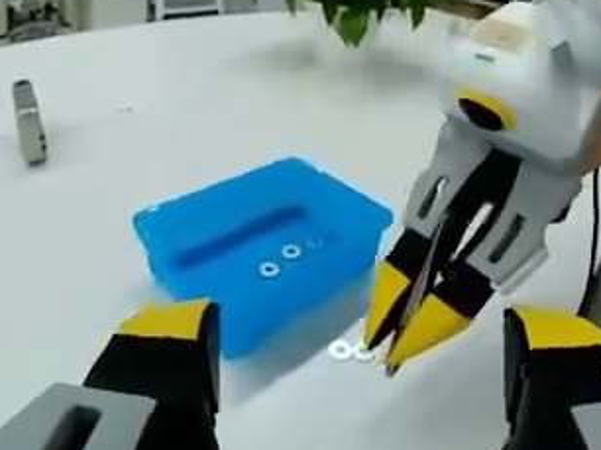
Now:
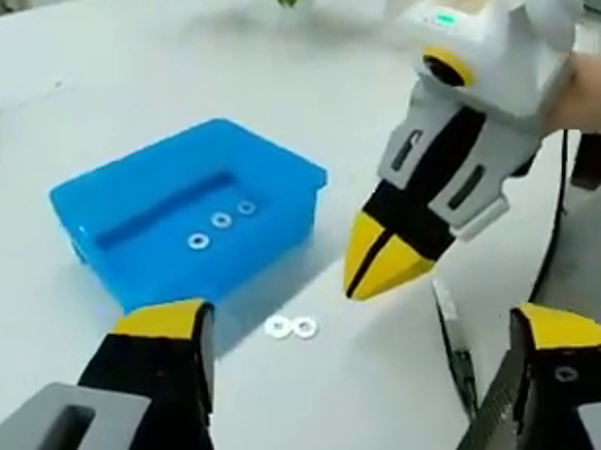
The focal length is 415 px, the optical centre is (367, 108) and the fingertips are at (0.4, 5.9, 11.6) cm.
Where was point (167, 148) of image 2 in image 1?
[244, 181]
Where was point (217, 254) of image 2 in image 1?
[285, 282]
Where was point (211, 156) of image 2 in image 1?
[284, 191]
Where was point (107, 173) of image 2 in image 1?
[188, 202]
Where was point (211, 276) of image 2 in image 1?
[279, 302]
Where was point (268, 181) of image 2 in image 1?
[336, 218]
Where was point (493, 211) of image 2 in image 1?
[535, 261]
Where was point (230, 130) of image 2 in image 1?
[303, 168]
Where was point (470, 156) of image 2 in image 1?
[507, 204]
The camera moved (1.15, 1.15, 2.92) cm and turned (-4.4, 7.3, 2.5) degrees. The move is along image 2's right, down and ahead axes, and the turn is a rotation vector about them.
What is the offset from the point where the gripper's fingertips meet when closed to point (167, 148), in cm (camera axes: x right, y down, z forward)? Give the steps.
Match in image 1: (244, 181)
Lens distortion: too large to triangulate
Estimated depth ≈ 29.2 cm
Right of the camera ≈ -15.4 cm
Down from the camera ≈ 3.1 cm
Offset = (right, down, depth) − fingertips = (-15.4, 3.1, 29.2) − (0.4, 5.9, 11.6) = (-15.8, -2.8, 17.6) cm
If I closed now, would that point be between the fingertips? no
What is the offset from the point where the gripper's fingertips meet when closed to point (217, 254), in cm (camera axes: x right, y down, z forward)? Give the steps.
Match in image 1: (285, 282)
Lens distortion: too large to triangulate
Estimated depth ≈ 21.1 cm
Right of the camera ≈ -8.4 cm
Down from the camera ≈ 8.2 cm
Offset = (right, down, depth) − fingertips = (-8.4, 8.2, 21.1) − (0.4, 5.9, 11.6) = (-8.8, 2.3, 9.5) cm
If I closed now, would that point be between the fingertips? no
